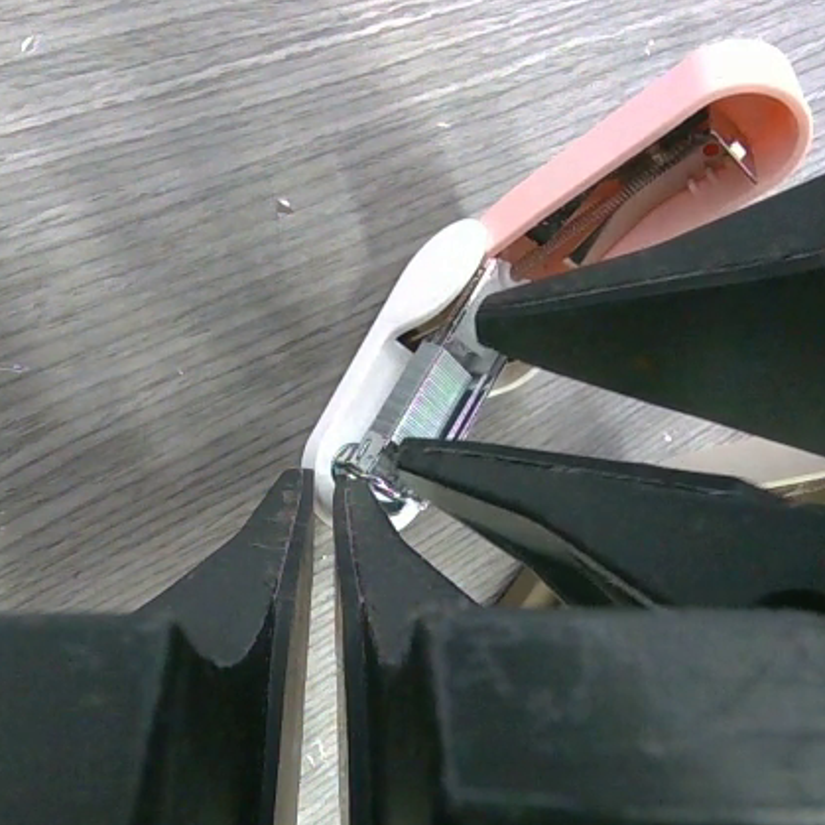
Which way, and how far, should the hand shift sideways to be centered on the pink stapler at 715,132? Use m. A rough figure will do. Right 0.06 m.
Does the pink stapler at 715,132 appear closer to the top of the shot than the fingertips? Yes.
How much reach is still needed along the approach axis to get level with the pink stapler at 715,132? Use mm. 28 mm.
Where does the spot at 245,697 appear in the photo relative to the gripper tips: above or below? Below.
